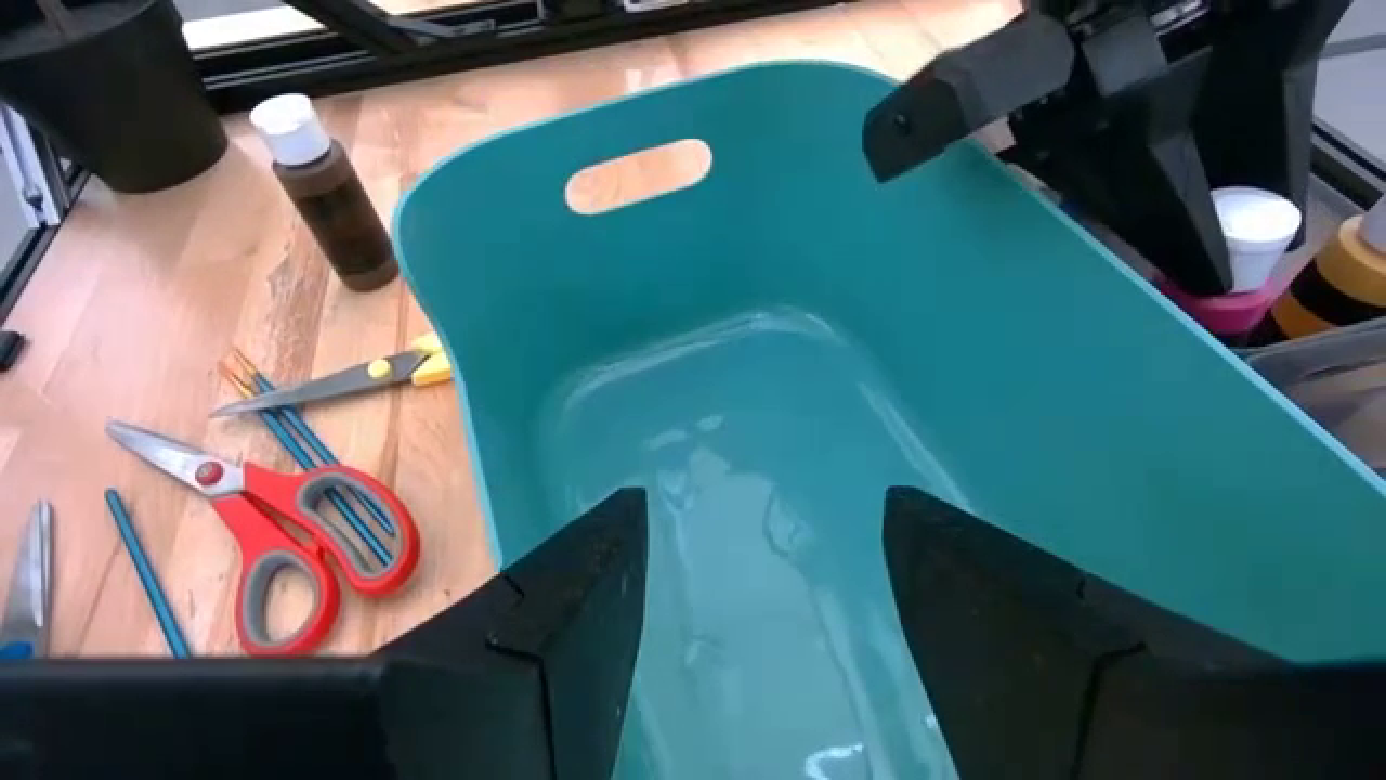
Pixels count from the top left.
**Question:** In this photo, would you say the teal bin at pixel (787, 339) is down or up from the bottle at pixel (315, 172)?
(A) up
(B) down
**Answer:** (B) down

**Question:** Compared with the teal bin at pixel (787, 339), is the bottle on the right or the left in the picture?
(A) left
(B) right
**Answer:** (A) left

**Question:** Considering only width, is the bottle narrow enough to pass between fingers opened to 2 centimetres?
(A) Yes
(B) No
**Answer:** (B) No

